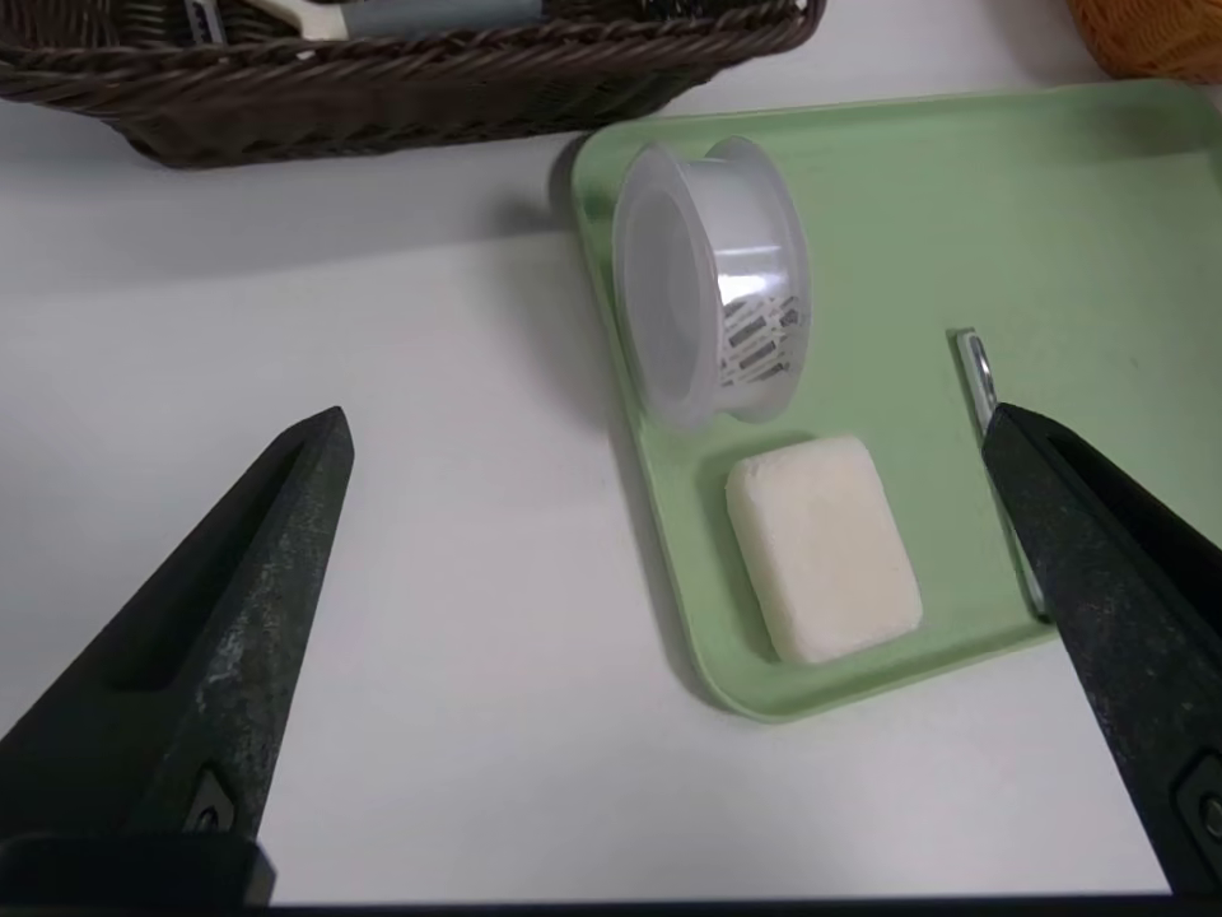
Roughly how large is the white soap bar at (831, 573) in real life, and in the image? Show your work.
True span ~ 8.3 cm
Edges: (789, 447), (857, 650)
Apparent span = sqrt((857 - 789)**2 + (650 - 447)**2) = 214 px
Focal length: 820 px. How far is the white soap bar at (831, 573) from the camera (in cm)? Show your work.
Distance = focal length * true span / apparent span = 820 * 8.3 / 214 = 31.8 cm
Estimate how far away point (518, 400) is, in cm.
34.4
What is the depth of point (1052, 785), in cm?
35.0
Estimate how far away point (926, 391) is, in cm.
38.3
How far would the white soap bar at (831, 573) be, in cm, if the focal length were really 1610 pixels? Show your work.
Distance = focal length * true span / apparent span = 1610 * 8.3 / 214 = 62.4 cm
